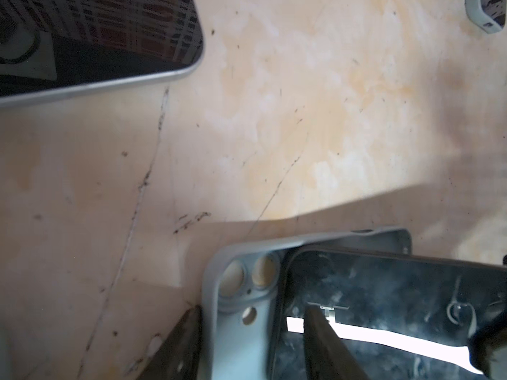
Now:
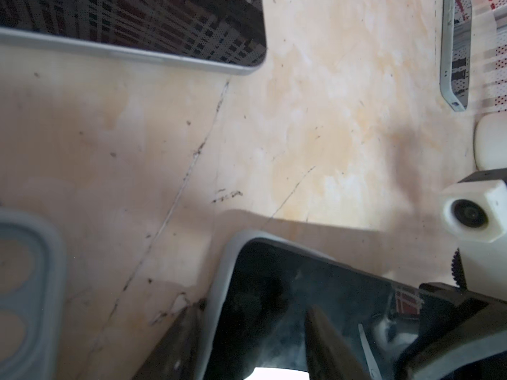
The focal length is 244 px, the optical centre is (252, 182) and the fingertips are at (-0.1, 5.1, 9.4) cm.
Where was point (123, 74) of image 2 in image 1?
[26, 122]
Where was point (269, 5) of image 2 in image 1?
out of view
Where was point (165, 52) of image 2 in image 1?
[63, 87]
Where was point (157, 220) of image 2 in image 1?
[109, 271]
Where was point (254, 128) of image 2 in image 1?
[212, 135]
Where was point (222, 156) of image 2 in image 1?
[176, 179]
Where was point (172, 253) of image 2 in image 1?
[135, 298]
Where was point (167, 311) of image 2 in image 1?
[142, 357]
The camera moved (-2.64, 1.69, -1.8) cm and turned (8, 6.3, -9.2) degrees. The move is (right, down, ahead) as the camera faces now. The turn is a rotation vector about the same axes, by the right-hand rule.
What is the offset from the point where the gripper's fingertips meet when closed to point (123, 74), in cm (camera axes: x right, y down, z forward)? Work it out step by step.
In image 1: (26, 122)
Lens distortion: small
Without the rotation = (26, 122) rotated by (-8, -6.3, 9.2) degrees = (-8, 112)
Disparity in x = -8 - 123 = -131 px
Pixels from centre = -8 - 252 = -260 px
Depth = (focal length * move right - pixels from centre * move ahead) / disparity = (244 * (-2.64) - (-260) * (-1.8)) / (-131) = (-644.16 - 468) / (-131) = -1112.16 / (-131) = 8.5 cm
Right of the camera: about -4.5 cm
Down from the camera: about -3.5 cm
From the fingertips = (right, down, depth) - fingertips = (-4.5, -3.5, 8.5) - (-0.1, 5.1, 9.4) = (-4.4, -8.6, -0.9) cm
Is that point where the fingertips would close? no
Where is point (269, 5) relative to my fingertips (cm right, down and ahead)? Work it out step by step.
In image 1: out of view, so can't triangulate
Depth: about 12.4 cm
Right of the camera: about 0.8 cm
Down from the camera: about -8.4 cm
From the fingertips = (right, down, depth) - fingertips = (0.8, -8.4, 12.4) - (-0.1, 5.1, 9.4) = (0.9, -13.5, 3.0) cm
Is that point where the fingertips would close? no
